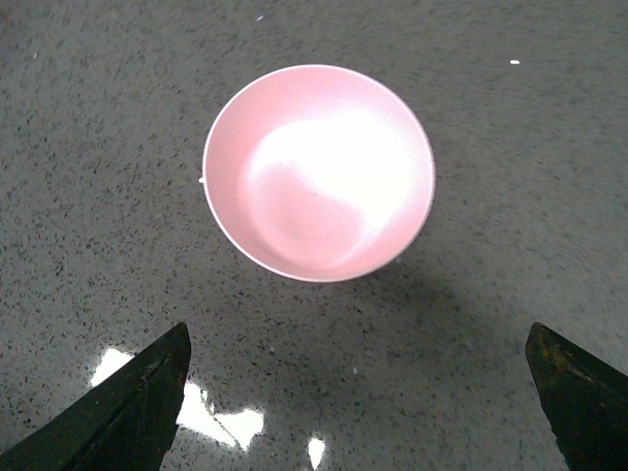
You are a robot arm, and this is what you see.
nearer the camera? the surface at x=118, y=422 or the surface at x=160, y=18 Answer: surface at x=118, y=422
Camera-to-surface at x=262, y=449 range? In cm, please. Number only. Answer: 22
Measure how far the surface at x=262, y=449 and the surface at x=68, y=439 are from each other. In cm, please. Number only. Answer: 18
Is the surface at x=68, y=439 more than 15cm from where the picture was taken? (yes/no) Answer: no
